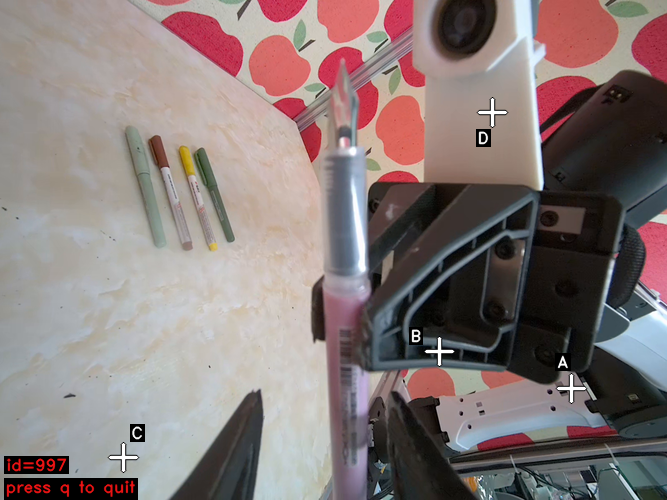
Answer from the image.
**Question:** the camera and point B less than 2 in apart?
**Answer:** No.

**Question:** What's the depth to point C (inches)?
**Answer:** ~8 in.

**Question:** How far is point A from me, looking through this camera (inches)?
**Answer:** ~15 in.

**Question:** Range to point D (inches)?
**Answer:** ~4 in.

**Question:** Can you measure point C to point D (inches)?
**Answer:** ~12 in.

